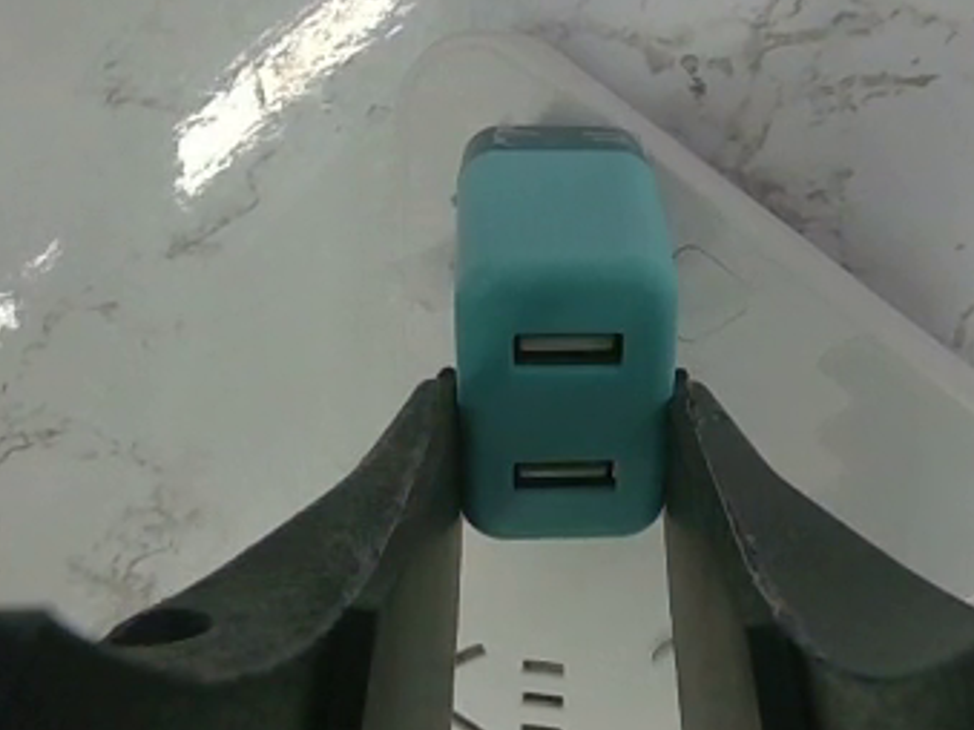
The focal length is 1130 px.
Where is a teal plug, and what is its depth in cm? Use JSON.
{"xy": [564, 311], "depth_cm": 13.1}
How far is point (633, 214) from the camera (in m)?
0.139
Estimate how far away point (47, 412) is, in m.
0.225
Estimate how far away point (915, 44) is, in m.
0.220
